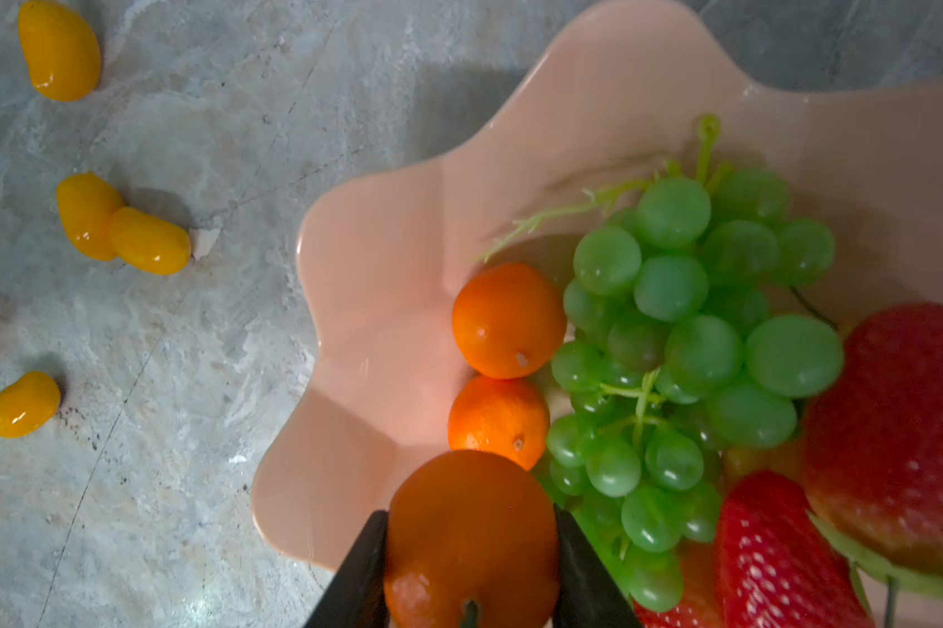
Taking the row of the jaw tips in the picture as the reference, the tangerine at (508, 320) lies above it.
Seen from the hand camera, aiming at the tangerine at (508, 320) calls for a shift up.
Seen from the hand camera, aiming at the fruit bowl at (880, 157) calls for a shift up.
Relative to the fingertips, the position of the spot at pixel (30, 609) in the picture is lower.
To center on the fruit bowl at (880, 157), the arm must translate right.
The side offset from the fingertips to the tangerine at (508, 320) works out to 15 millimetres right.
